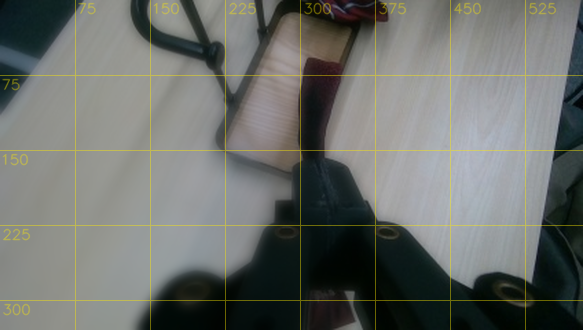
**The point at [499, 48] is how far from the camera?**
Approximately 0.340m.

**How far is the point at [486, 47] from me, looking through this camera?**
About 0.341m from the camera.

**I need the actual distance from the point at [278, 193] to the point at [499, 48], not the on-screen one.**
Roughly 0.302m.

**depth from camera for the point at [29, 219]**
About 0.318m.

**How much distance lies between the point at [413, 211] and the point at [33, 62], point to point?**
1.601m or so.

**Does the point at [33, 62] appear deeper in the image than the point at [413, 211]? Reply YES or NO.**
YES

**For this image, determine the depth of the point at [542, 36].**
About 0.340m from the camera.

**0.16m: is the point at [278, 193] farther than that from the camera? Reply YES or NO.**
YES

